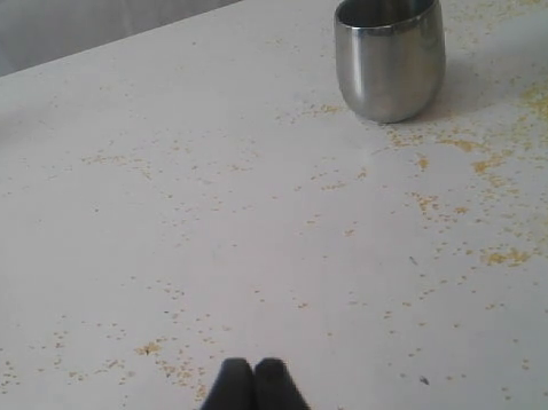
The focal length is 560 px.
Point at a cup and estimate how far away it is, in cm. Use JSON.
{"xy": [390, 40], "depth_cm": 35.7}
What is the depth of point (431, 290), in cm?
29.0
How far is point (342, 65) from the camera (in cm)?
39.2
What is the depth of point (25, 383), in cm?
31.1
